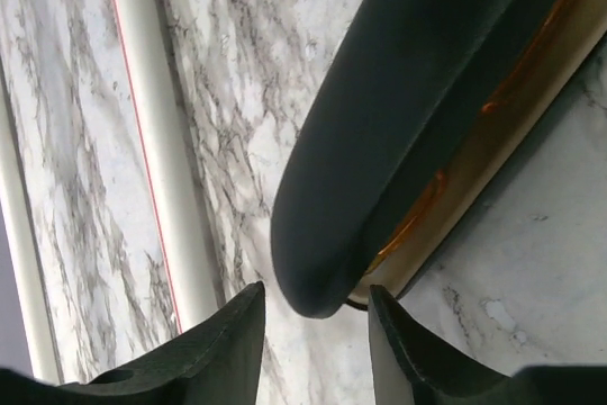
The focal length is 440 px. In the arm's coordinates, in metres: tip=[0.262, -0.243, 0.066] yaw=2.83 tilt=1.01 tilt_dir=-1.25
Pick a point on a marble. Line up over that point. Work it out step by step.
Marble: at (54, 17)
Spot straight below the gripper: (316, 295)
Offset right in the picture ≈ -0.379 m
Offset up in the picture ≈ 0.193 m
Picture right, in the arm's axes = (cos(yaw), sin(yaw)) = (cos(2.83), sin(2.83)) = (-0.952, 0.307)
Picture up, in the arm's axes = (-sin(yaw), cos(yaw)) = (-0.307, -0.952)
Move = offset right × picture right + offset up × picture up = -0.379 × (-0.952, 0.307) + 0.193 × (-0.307, -0.952) = (0.302, -0.300) m
Target = tip + move = (0.262, -0.243) + (0.302, -0.300) = (0.564, -0.543) m
Length of the move = √(0.302² + (-0.300)²) = 0.426 m
Already lined up (within 0.02 m)? 0.426 ≥ 0.02, so no
